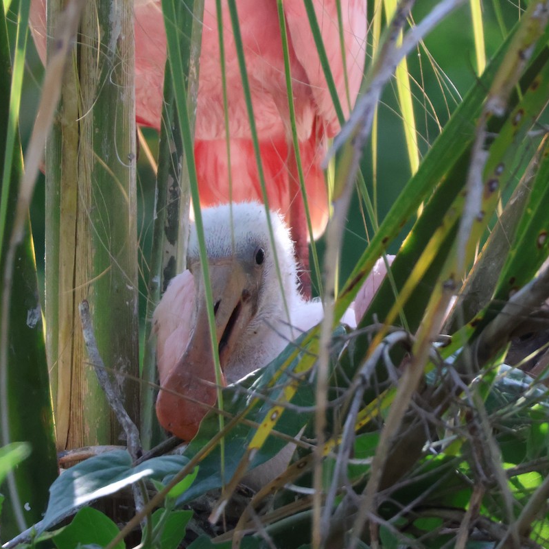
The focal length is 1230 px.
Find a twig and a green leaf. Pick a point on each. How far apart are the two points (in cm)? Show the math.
Twig: at (112, 396), depth ~ 62.2 cm
Green leaf: at (257, 412), depth ~ 52.6 cm
Gap in the image plane ~ 7.6 cm
Depth gap = 62.2 - 52.6 = 9.6 cm
Distance = sqrt(gap in the image plane**2 + depth gap**2) = sqrt(7.6**2 + 9.6**2) = 12.2 cm
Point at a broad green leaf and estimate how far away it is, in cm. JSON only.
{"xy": [101, 482], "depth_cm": 50.0}
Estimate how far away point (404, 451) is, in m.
0.49
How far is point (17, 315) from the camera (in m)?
0.55
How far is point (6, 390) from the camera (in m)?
0.56
